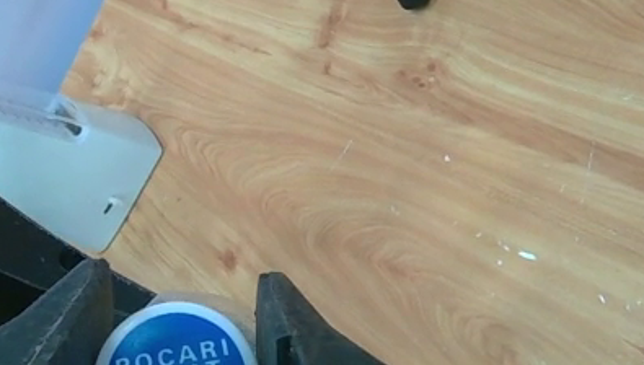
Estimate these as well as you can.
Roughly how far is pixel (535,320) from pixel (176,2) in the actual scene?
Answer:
approximately 41.3 cm
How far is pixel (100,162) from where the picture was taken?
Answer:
approximately 52.2 cm
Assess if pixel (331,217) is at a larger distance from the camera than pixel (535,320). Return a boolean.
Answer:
true
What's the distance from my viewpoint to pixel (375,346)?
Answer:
approximately 37.7 cm
